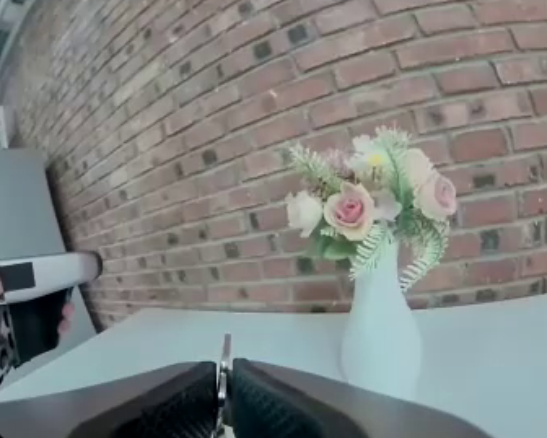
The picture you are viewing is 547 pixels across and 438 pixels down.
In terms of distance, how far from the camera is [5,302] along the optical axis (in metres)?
0.104

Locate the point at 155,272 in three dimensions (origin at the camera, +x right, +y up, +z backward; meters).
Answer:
(-0.387, -0.177, -0.737)

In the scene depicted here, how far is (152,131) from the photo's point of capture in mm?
632

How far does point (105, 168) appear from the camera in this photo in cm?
73.5

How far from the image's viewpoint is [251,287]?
617 millimetres

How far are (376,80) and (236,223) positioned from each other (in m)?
0.429

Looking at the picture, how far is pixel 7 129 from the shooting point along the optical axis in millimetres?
1075

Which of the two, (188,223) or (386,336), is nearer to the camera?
(386,336)

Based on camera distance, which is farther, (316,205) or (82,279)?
(316,205)

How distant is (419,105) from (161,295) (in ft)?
2.829

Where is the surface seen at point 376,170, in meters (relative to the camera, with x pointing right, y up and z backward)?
(0.089, 0.042, -0.210)

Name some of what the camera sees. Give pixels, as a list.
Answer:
- brick wall (383,15)

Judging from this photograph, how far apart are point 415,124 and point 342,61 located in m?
0.182

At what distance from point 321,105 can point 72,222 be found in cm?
110.8

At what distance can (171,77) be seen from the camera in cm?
57.7

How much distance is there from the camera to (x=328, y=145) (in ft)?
1.614

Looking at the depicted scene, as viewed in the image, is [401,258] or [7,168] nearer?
[401,258]

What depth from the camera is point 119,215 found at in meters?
0.751
